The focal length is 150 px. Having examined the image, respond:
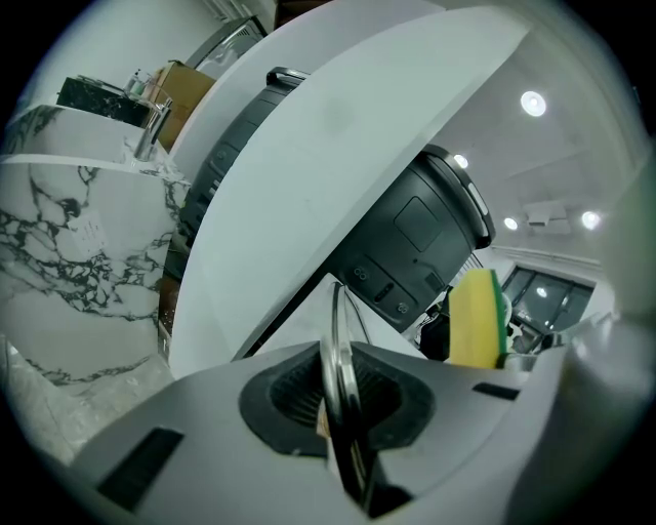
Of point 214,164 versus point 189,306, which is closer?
point 189,306

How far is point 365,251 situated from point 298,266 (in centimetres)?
31.4

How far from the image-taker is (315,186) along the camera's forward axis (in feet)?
0.634

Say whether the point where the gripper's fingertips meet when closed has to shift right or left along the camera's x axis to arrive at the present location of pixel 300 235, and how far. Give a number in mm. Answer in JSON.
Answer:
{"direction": "left", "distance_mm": 47}

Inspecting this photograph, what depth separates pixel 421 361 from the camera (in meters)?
0.063

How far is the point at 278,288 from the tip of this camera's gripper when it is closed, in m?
0.143

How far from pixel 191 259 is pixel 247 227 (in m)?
0.168

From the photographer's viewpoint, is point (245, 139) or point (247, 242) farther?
point (245, 139)

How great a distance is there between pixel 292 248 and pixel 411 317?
0.567 m

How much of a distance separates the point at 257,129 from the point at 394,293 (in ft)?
1.898

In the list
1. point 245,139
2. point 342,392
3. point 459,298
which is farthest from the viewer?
point 245,139

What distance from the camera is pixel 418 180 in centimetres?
42.0

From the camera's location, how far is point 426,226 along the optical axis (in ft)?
1.477

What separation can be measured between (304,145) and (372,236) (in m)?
0.343

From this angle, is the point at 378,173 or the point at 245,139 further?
the point at 245,139

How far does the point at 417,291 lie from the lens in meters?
0.518

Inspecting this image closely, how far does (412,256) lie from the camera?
479mm

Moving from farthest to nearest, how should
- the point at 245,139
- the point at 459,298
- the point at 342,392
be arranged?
the point at 245,139, the point at 459,298, the point at 342,392

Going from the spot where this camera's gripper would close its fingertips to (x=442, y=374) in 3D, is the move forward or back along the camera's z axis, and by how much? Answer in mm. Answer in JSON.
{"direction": "back", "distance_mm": 62}

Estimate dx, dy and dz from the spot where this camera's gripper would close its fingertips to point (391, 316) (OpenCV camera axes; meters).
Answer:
(0.227, 0.158, 0.438)

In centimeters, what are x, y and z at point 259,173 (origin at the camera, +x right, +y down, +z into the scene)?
(-10.5, -13.2, 20.4)

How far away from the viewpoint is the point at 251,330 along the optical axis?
247 millimetres

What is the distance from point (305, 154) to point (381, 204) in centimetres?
33.0

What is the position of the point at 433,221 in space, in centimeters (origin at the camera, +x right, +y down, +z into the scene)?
(34.2, -12.9, 44.6)

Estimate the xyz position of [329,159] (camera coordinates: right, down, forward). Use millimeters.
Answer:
(0, -136, 184)

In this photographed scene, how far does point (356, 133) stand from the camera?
0.172 m

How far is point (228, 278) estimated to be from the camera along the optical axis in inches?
9.45
